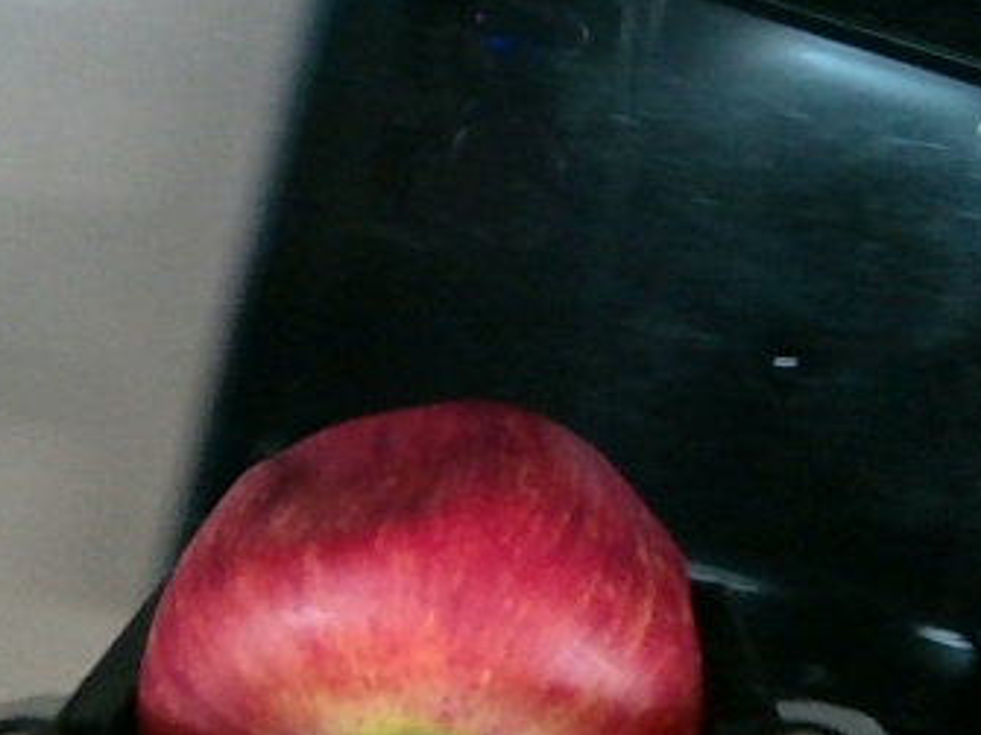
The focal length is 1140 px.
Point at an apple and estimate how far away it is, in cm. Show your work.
Position in the image: (423, 698)
Opposite edges: (142, 666), (698, 666)
Span in the image = 698 − 142 = 556 px
Actual span ≈ 6.2 cm
Distance = focal length × actual span / span in the image = 1140 × 6.2 / 556 = 12.7 cm
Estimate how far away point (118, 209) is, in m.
0.358
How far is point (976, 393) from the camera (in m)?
0.367
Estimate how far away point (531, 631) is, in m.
0.120
